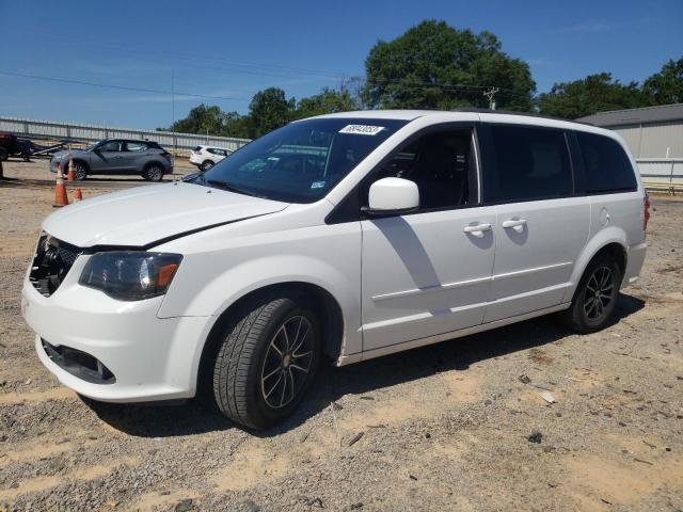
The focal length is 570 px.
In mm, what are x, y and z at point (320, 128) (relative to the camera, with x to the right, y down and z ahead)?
(-151, -924, 4141)

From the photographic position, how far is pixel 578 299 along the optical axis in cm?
500

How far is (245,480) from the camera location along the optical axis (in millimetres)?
2750

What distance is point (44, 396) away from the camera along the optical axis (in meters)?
3.42

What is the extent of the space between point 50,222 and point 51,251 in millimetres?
266

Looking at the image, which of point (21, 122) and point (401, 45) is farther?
point (401, 45)

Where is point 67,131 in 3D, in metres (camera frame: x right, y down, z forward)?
(-19.66, -8.93, 41.06)

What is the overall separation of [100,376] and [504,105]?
3262 inches

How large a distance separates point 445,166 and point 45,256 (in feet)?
8.64

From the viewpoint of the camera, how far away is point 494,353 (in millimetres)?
4641

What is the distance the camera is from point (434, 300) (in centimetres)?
375

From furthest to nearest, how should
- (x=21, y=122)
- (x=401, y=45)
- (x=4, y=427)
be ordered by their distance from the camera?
(x=401, y=45)
(x=21, y=122)
(x=4, y=427)

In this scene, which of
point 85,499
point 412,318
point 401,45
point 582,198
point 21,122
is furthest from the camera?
point 401,45

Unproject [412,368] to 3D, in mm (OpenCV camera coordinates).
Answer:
(524, 832, 4223)

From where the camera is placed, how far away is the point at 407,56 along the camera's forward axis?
77.8m

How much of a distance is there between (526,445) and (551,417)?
0.44 m

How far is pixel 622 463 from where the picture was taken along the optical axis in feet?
10.2

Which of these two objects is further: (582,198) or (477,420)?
(582,198)

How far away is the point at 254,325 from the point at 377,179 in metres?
1.19

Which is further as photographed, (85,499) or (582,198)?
(582,198)

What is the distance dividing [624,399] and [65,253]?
3648mm

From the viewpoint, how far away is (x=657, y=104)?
7856 centimetres

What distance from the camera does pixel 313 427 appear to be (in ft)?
10.8
